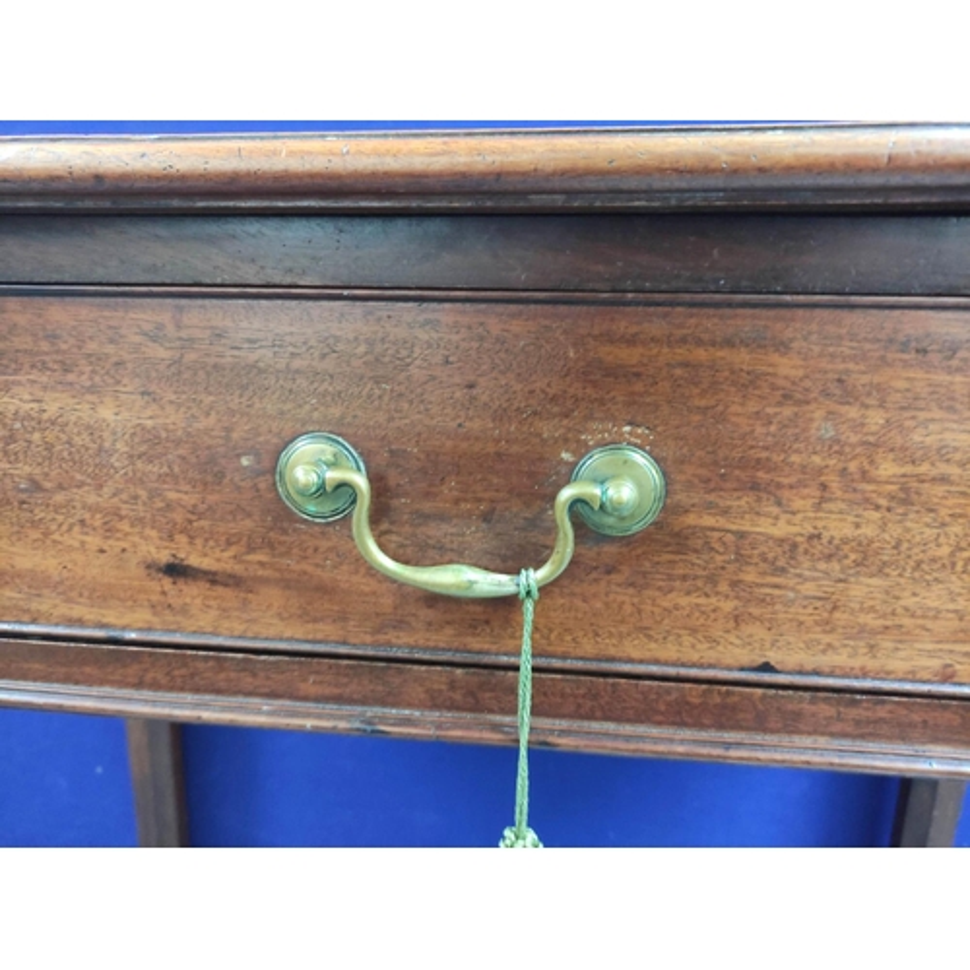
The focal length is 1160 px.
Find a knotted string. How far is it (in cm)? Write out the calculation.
Location: (524, 720)
Opposite edges: (520, 846), (528, 569)
Size in the image = √((528 − 520)² + (846 − 569)²) = 277 px
Actual size ≈ 8.3 cm
Distance from the camera = focal length × actual size ÷ size in the image = 1160 × 8.3 ÷ 277 = 34.8 cm
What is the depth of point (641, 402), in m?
0.333
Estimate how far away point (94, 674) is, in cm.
37.6
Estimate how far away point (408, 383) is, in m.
0.338
